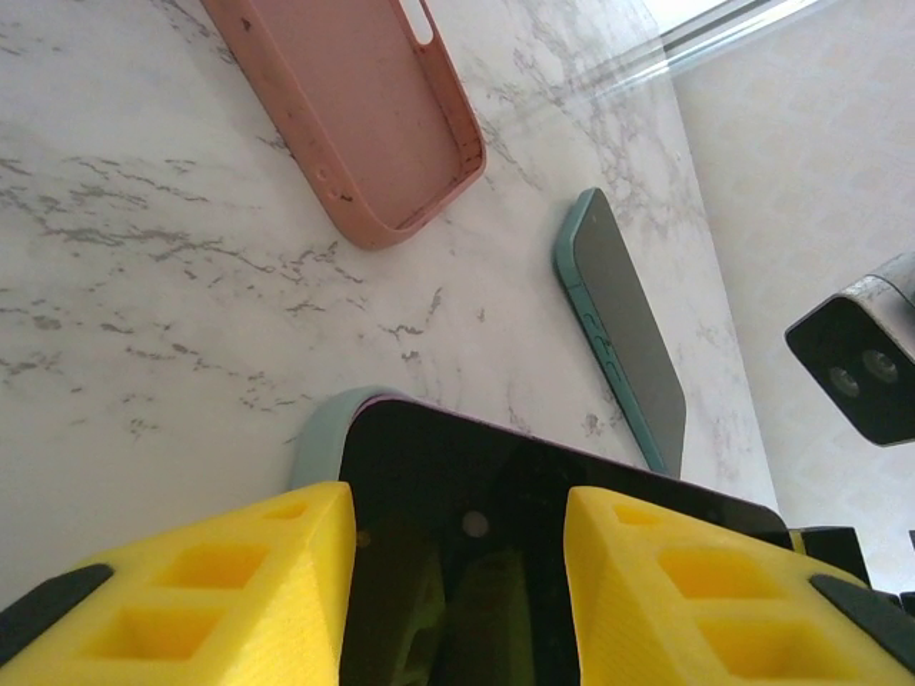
Q: If someone blew on the teal-edged phone at (621, 336) from the side facing away from the middle of the photo, which way would it drift in the image, right or left?
A: left
Q: After spinning the image a full circle, would the teal-edged phone at (621, 336) lie left or right of centre?
A: right
